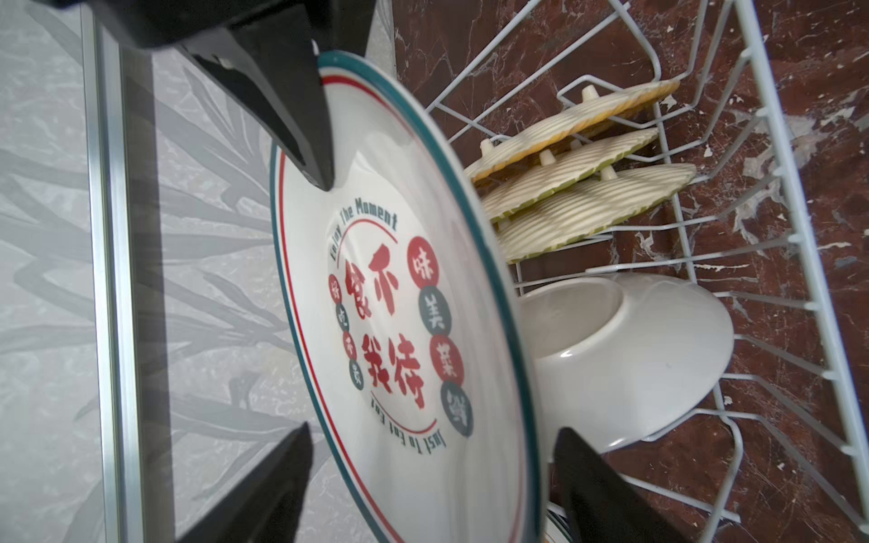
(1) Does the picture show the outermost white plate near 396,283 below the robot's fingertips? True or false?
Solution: False.
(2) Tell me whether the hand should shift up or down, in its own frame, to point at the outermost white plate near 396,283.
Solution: Up.
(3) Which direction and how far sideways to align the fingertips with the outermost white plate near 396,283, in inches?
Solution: Left by 0.6 in.
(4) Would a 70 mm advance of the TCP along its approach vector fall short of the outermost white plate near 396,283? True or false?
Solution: False.
